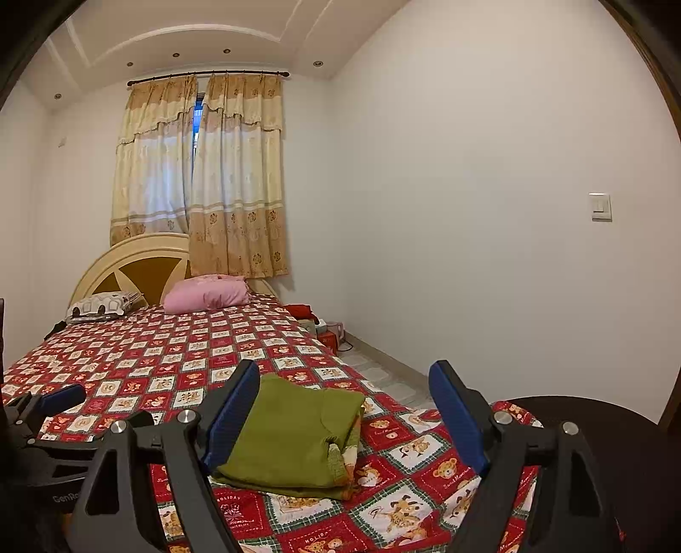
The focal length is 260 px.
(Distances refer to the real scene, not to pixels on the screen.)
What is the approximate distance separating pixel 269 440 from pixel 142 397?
426 millimetres

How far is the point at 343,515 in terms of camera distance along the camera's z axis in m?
0.227

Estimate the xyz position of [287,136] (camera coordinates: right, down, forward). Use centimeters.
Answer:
(-50.6, -143.4, 204.6)

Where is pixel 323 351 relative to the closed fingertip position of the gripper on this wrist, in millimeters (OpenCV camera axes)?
(-66, 161, 728)

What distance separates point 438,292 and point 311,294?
1257 millimetres

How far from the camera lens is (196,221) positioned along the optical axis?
1735 mm

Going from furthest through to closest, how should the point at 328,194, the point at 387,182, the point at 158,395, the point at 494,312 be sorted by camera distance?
the point at 328,194 → the point at 387,182 → the point at 494,312 → the point at 158,395

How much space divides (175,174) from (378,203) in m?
1.623

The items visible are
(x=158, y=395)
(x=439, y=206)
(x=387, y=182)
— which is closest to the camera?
(x=158, y=395)

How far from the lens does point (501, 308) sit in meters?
1.012

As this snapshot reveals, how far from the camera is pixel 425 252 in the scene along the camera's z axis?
140.9 centimetres

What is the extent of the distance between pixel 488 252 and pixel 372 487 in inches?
42.36

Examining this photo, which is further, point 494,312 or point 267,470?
point 494,312

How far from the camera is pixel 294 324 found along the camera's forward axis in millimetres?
1194

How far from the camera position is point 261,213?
1.975m

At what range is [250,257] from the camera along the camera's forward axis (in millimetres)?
1957

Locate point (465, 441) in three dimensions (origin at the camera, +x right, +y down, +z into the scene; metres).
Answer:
(0.044, 0.053, 0.074)

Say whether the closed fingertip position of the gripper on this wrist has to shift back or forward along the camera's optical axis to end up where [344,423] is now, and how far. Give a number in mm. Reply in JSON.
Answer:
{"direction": "forward", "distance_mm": 229}

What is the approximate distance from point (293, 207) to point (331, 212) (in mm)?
358

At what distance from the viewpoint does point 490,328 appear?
1.080 meters

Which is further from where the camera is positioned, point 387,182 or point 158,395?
point 387,182

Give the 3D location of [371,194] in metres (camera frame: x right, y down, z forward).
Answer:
(0.211, -0.714, 1.790)

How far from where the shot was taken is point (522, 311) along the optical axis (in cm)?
91.3

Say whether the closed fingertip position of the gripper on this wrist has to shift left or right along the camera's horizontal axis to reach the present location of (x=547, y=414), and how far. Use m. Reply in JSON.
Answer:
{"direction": "right", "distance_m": 0.389}

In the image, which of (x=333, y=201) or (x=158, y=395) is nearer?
(x=158, y=395)

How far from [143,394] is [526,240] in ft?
4.548

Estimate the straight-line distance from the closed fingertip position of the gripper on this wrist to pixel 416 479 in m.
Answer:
0.275
